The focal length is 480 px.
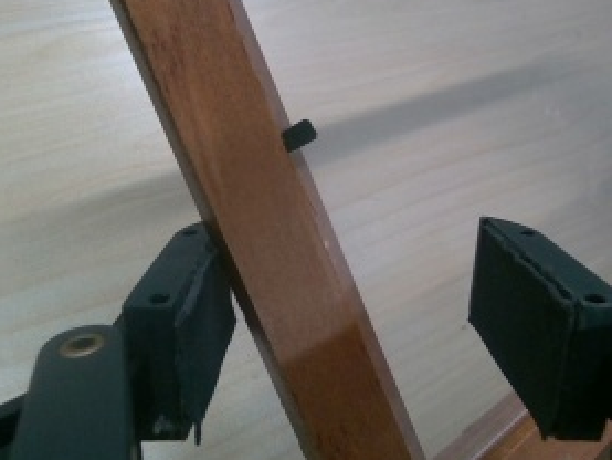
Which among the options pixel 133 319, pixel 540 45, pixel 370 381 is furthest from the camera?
pixel 540 45

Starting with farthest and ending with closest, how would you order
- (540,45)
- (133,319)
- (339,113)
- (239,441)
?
(540,45), (339,113), (239,441), (133,319)

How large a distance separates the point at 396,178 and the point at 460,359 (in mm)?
87

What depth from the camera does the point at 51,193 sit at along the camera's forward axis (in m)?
0.177

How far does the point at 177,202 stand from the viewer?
188 millimetres

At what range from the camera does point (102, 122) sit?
20.0 cm

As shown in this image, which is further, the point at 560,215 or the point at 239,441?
the point at 560,215

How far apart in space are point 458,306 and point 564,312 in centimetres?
13.7

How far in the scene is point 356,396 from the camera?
0.091 metres

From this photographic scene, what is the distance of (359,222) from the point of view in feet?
0.675

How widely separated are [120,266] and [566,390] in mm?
144

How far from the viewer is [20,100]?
195mm

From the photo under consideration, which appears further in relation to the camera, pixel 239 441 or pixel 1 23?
pixel 1 23

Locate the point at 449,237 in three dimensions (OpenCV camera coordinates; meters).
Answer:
(0.064, 0.003, 0.214)

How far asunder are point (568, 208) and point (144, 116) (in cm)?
21.2

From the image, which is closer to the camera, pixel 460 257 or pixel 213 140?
pixel 213 140

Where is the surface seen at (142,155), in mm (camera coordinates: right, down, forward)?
(-67, -30, 196)

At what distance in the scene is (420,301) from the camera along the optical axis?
193mm

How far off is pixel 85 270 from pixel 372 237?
0.111 m

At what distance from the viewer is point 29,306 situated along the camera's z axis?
0.154 meters

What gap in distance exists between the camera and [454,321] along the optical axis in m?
0.191

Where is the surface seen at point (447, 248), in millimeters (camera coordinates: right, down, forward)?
(62, 8, 211)

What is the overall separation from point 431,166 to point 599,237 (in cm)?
9.2
